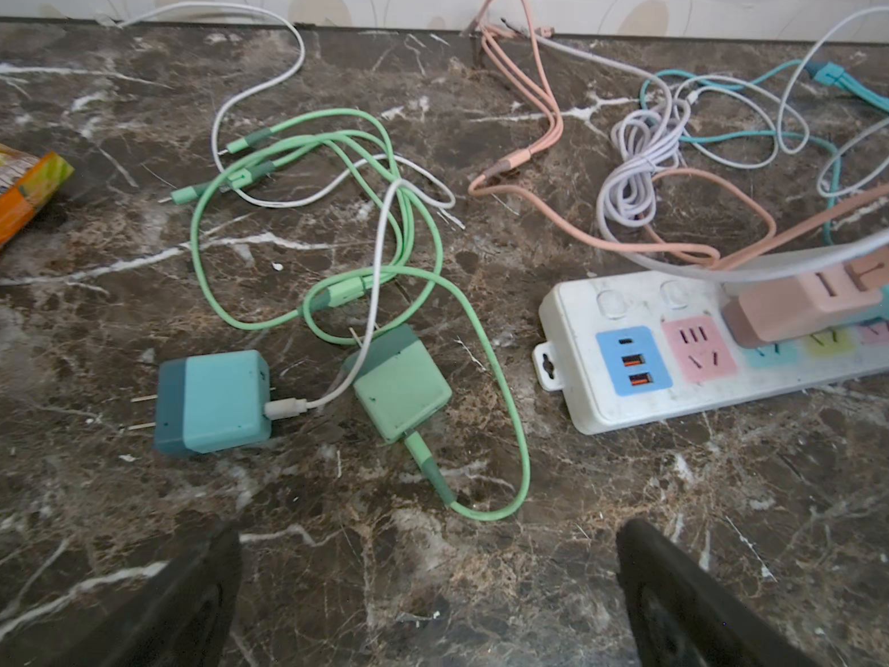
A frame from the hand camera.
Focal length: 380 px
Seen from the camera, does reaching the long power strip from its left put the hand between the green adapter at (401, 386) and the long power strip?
yes
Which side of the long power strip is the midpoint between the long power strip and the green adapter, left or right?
left
